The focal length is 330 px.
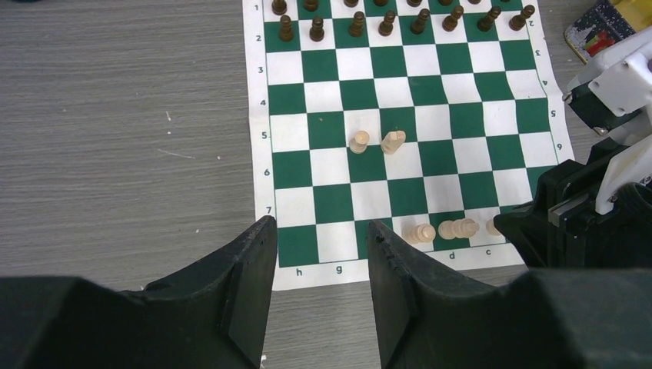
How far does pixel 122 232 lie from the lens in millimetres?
305

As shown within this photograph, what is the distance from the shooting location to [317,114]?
33.7cm

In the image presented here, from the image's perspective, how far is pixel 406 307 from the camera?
0.074 m

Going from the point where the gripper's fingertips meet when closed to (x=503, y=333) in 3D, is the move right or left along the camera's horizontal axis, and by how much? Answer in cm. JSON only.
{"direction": "right", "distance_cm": 2.5}

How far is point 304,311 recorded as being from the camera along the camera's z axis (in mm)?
303

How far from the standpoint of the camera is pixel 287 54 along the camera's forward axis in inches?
13.71

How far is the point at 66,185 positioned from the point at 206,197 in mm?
132

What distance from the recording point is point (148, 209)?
311 millimetres

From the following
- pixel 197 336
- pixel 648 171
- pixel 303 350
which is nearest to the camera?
pixel 197 336

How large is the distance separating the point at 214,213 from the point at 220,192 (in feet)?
0.067

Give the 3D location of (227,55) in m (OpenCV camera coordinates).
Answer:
(-0.102, -0.137, 0.345)

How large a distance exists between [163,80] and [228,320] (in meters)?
0.328

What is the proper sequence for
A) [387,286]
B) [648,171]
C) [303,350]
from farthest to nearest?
[303,350] → [648,171] → [387,286]

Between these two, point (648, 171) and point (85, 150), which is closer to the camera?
point (648, 171)

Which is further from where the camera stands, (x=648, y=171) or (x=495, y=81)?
(x=495, y=81)

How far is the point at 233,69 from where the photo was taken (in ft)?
1.124

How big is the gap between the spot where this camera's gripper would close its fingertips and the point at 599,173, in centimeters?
15.0

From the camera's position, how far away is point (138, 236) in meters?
0.306

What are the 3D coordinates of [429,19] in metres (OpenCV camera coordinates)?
(0.115, -0.186, 0.367)

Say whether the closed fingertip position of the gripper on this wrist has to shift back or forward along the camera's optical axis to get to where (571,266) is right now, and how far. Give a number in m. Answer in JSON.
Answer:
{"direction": "forward", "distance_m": 0.034}

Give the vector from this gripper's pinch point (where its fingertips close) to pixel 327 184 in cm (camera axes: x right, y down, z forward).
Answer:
(0.5, -1.9, 17.5)

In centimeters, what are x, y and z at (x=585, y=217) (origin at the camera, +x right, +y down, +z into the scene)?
(13.0, 1.5, 16.4)

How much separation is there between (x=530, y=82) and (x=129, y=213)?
1.424 feet

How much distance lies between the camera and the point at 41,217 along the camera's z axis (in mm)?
303

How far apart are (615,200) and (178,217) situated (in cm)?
31.9

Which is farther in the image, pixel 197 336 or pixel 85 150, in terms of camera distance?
pixel 85 150

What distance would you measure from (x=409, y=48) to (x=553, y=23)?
17.7 centimetres
